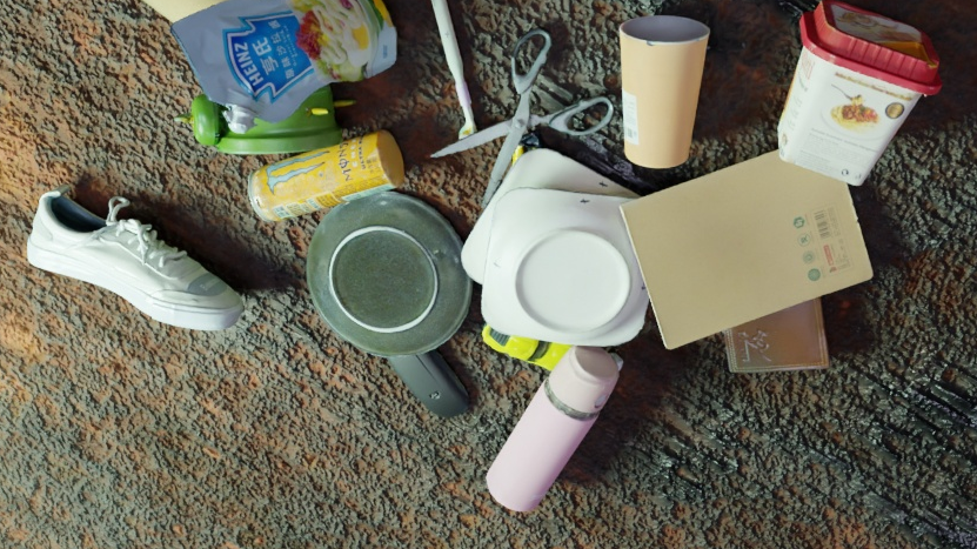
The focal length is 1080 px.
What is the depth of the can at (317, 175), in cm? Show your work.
Edge pixels: (249, 200), (402, 154)
Physical span across the line of sight ≈ 15.6 cm
Span in pixels = √((402 − 249)² + (200 − 154)²) = 160 px
Depth = focal length × physical span ÷ span in pixels = 1080 × 15.6 ÷ 160 = 105.3 cm
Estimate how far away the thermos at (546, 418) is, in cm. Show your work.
Edge pixels: (603, 348), (505, 507)
Physical span across the line of sight ≈ 19.5 cm
Span in pixels = √((603 − 505)² + (507 − 348)²) = 187 px
Depth = focal length × physical span ÷ span in pixels = 1080 × 19.5 ÷ 187 = 112.6 cm
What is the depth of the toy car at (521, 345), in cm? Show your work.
Edge pixels: (481, 333), (565, 353)
Physical span across the line of sight ≈ 8.9 cm
Span in pixels = √((565 − 481)² + (353 − 333)²) = 86 px
Depth = focal length × physical span ÷ span in pixels = 1080 × 8.9 ÷ 86 = 111.8 cm
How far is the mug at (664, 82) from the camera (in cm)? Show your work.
Edge pixels: (664, 15), (664, 168)
Physical span across the line of sight ≈ 13.8 cm
Span in pixels = 168 − 15 = 153 px
Depth = focal length × physical span ÷ span in pixels = 1080 × 13.8 ÷ 153 = 97.4 cm
